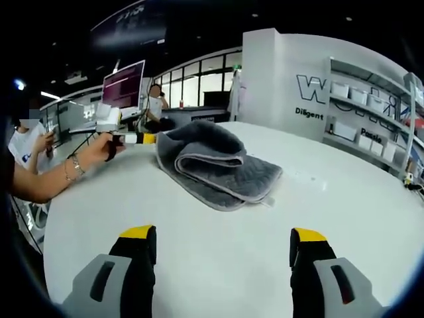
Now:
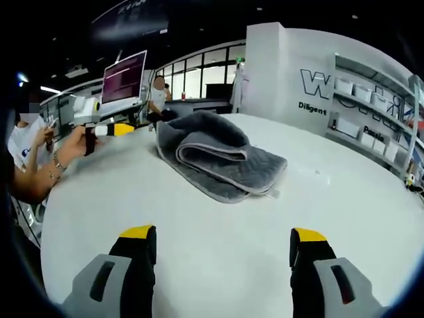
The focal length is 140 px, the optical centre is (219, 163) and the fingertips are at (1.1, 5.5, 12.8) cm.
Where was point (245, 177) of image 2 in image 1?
[241, 186]
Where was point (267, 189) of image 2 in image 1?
[262, 197]
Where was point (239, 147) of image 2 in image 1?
[235, 153]
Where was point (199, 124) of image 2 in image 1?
[196, 134]
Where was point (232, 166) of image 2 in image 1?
[228, 176]
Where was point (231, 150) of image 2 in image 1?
[227, 157]
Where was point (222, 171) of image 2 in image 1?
[219, 180]
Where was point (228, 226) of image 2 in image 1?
[225, 233]
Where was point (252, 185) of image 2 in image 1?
[247, 194]
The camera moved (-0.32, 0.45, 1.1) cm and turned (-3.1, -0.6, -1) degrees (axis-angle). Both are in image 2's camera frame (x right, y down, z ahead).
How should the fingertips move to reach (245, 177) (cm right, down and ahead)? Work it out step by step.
Same point in image 1: (241, 186)
Lens distortion: small
Corrected for the turn = (241, 186) rotated by (3.1, 0.6, 1) degrees = (242, 179)
Shift in x = 242 - 245 = -3 px, too small to triangulate
Depth by eye ≈ 23.3 cm
Right of the camera = (x - centre x) * depth / focal length = (245 - 219) * 23.3 / 140 = 4.3 cm
Down from the camera = (y - centre y) * depth / focal length = (177 - 163) * 23.3 / 140 = 2.3 cm
Offset = (right, down, depth) - fingertips = (4.3, 2.3, 23.3) - (1.1, 5.5, 12.8) = (3.2, -3.2, 10.5) cm
Is that point where the fingertips would close? no
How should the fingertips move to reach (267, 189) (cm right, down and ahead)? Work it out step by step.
Same point in image 1: (262, 197)
Lens distortion: small
Corrected for the turn = (262, 197) rotated by (3.1, 0.6, 1) degrees = (263, 190)
Shift in x = 263 - 267 = -4 px, too small to triangulate
Depth by eye ≈ 22.7 cm
Right of the camera ≈ 8.2 cm
Down from the camera ≈ 4.5 cm
Offset = (right, down, depth) - fingertips = (8.2, 4.5, 22.7) - (1.1, 5.5, 12.8) = (7.1, -1.0, 9.9) cm
Is that point where the fingertips would close? no
